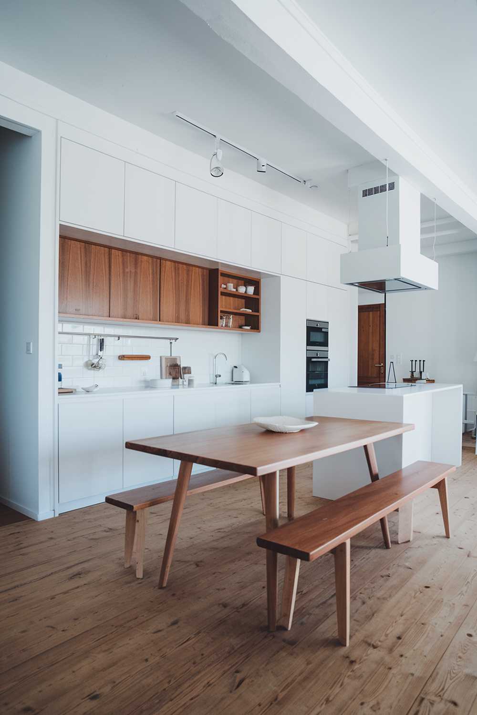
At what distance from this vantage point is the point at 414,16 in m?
2.49

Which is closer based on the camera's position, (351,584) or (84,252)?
(351,584)

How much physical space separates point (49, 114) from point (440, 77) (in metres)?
2.59

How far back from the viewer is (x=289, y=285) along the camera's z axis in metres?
5.44

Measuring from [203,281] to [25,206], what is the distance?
76.4 inches

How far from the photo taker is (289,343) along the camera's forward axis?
543 cm

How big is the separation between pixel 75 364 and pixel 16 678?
2665 mm

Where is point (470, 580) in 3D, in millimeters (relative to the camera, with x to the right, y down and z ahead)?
(1153, 1110, 2367)

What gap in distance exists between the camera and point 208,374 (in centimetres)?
520

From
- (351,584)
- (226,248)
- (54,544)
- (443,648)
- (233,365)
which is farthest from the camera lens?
(233,365)

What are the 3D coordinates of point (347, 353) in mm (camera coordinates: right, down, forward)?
(1481, -55, 6461)

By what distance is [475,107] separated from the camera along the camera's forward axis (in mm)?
3396

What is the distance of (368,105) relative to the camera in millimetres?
3154

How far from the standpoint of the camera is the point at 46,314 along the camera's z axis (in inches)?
127

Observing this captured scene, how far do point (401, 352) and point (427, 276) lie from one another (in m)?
3.78

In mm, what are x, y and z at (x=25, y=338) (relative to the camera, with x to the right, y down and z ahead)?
(-1480, -135, 3311)

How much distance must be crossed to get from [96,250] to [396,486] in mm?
2895

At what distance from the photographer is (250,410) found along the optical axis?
16.0 feet

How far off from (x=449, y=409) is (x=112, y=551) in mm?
3363

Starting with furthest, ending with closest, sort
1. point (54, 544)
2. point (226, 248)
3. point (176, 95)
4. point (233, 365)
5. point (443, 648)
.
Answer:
point (233, 365) → point (226, 248) → point (176, 95) → point (54, 544) → point (443, 648)

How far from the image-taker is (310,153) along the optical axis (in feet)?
13.8

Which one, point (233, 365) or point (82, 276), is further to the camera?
point (233, 365)

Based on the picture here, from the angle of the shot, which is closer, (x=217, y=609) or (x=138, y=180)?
(x=217, y=609)
